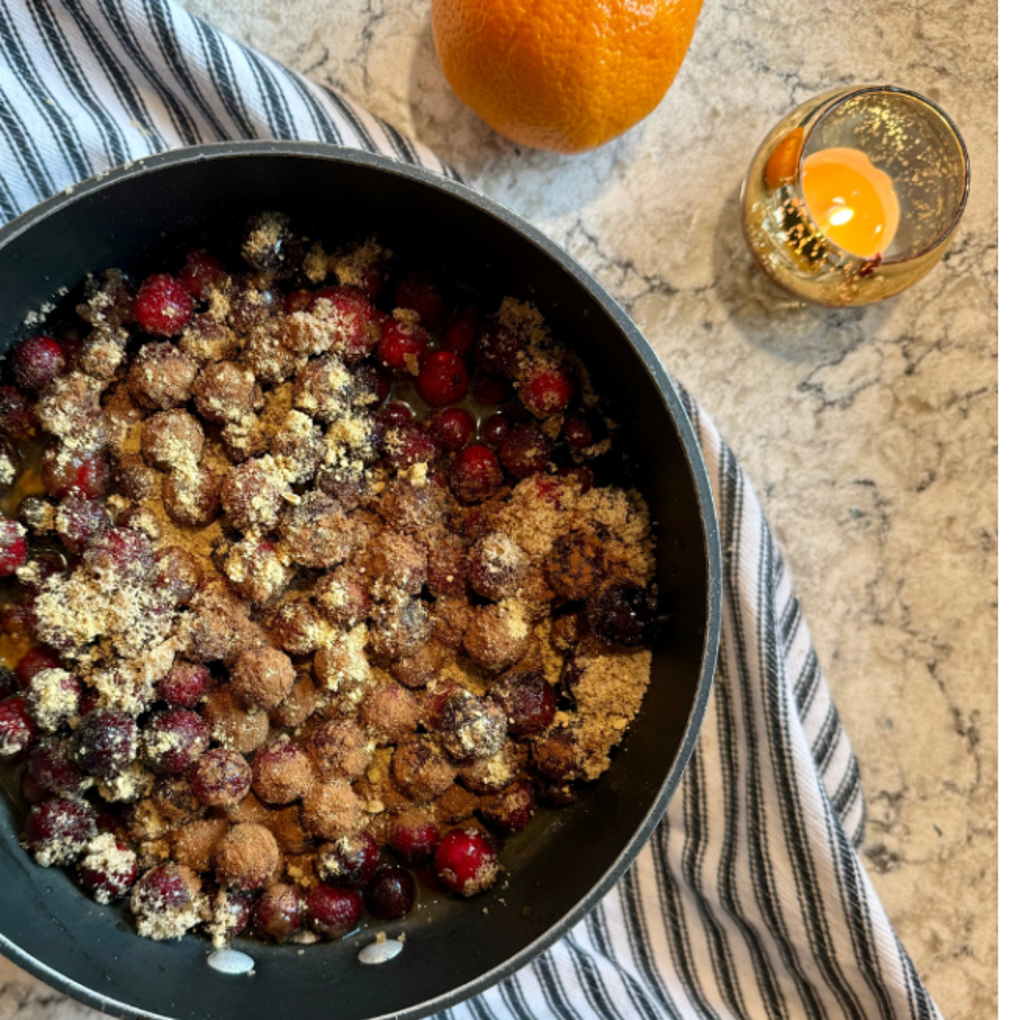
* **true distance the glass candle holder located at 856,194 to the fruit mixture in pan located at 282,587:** 7.8 inches
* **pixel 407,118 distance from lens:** 19.5 inches
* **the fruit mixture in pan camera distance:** 18.3 inches
